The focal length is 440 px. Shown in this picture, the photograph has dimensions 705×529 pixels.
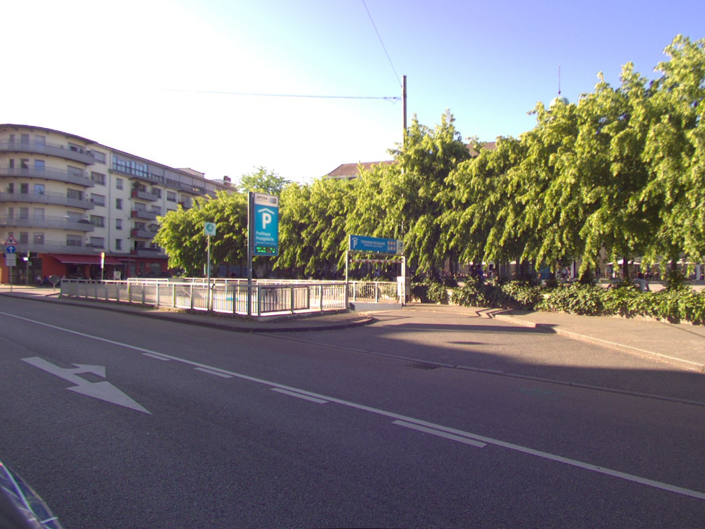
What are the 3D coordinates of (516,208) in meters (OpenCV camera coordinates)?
(5.89, -1.94, 15.63)

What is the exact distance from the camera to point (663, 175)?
10.5 metres

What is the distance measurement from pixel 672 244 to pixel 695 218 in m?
0.85

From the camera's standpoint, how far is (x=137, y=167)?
6625 centimetres

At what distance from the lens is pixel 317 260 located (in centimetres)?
2792

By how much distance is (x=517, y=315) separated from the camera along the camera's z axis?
1450 cm

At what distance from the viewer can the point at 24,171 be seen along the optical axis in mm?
51356

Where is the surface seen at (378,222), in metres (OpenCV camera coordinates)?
(1.37, -2.08, 22.56)

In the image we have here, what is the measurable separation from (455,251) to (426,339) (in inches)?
356

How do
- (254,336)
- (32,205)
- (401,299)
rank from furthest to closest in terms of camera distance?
1. (32,205)
2. (401,299)
3. (254,336)

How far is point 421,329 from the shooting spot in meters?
12.3

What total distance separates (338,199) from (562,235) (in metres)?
14.9

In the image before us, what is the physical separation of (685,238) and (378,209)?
13.0 metres

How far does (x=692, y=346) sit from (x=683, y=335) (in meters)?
1.48

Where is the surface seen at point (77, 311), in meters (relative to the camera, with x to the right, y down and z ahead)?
(-11.46, 1.91, 18.59)

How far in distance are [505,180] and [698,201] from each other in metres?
6.75

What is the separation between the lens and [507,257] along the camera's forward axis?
53.3ft

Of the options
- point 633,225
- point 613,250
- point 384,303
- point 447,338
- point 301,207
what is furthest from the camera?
point 301,207

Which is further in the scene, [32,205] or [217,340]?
[32,205]

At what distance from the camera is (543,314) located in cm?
1474

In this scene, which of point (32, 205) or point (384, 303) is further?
point (32, 205)

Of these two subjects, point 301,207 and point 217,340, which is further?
point 301,207

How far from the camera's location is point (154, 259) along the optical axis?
224ft
